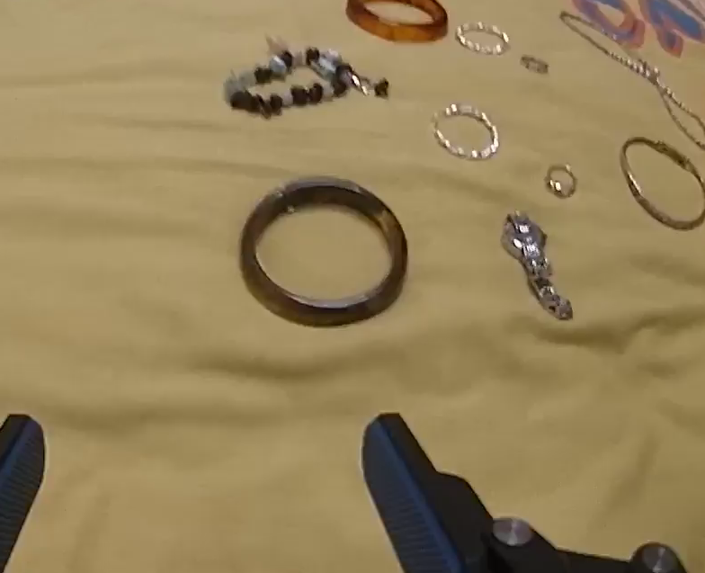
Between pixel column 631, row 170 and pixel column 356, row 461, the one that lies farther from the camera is pixel column 631, row 170.
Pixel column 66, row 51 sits 0.32 meters from the camera.
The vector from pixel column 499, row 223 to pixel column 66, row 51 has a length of 0.30 meters.
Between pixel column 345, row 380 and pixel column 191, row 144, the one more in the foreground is pixel column 345, row 380.
